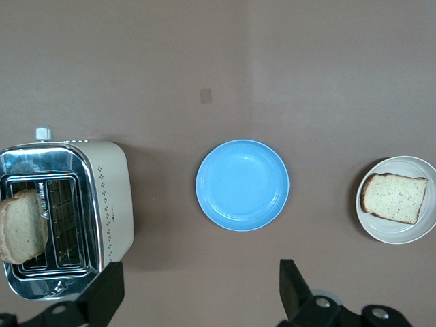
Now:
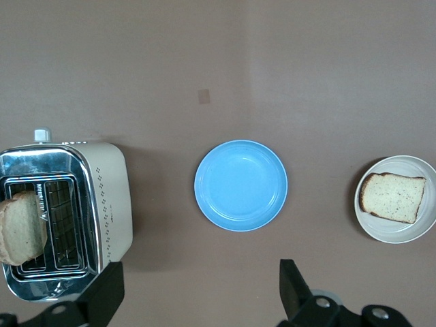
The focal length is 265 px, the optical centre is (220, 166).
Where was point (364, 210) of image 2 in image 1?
[366, 211]
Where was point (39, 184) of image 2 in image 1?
[40, 182]
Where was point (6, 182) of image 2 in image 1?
[7, 180]
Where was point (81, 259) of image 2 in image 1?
[82, 258]
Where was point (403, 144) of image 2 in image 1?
[405, 144]
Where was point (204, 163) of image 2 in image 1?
[206, 163]
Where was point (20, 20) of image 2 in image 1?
[22, 17]
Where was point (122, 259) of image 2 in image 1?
[123, 258]
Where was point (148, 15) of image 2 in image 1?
[150, 13]
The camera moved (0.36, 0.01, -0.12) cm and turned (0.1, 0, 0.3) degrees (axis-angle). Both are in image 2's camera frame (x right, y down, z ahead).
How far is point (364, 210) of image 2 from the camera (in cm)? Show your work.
In image 1: (366, 211)
Lens distortion: small
Corrected for the turn = (366, 211) rotated by (-0.1, 0, -0.3) degrees = (366, 211)
Disparity in x = 366 − 364 = 2 px, too small to triangulate
Estimated depth ≈ 58.2 cm
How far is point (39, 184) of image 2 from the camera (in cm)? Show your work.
In image 1: (40, 182)
Lens distortion: small
Corrected for the turn = (40, 182) rotated by (-0.1, 0, -0.3) degrees = (40, 183)
Disparity in x = 40 − 39 = 1 px, too small to triangulate
Estimated depth ≈ 39.1 cm
